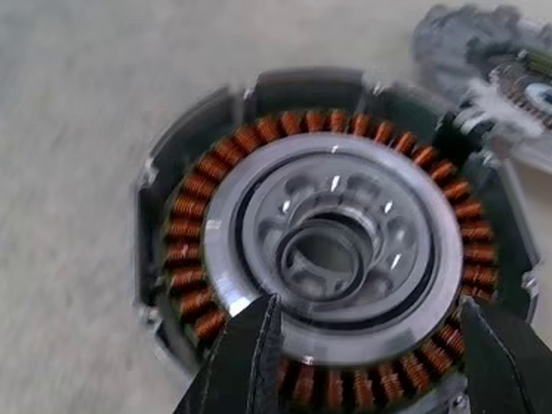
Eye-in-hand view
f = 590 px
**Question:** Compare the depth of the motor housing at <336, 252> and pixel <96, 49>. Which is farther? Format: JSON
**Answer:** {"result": "pixel <96, 49>"}

